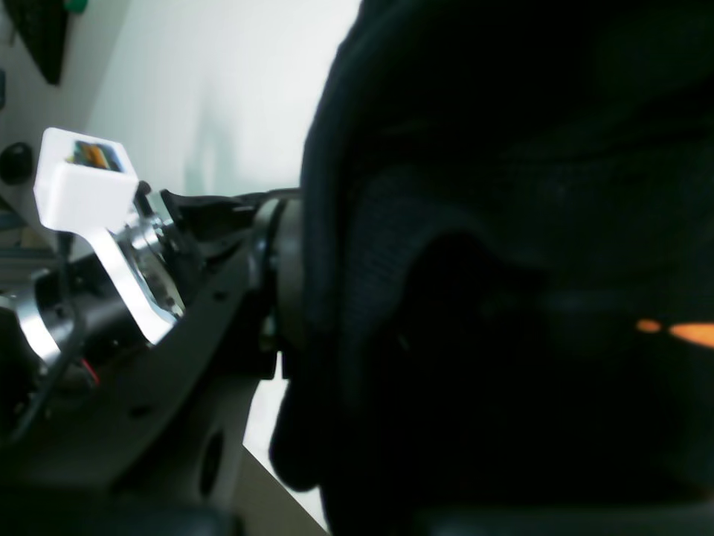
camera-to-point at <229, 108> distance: 31.2 cm
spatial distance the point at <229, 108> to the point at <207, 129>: 3.1 cm
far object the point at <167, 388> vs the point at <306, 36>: the point at <306, 36>
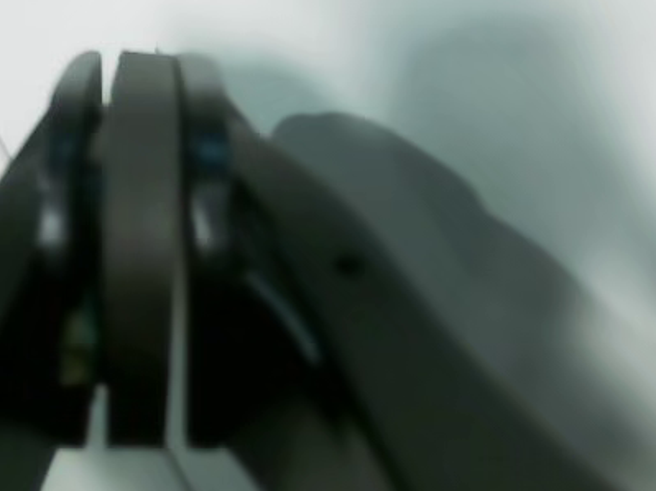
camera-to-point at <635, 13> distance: 13.3 cm
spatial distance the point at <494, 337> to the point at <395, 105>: 3.9 cm
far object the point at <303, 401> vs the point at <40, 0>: the point at <40, 0>
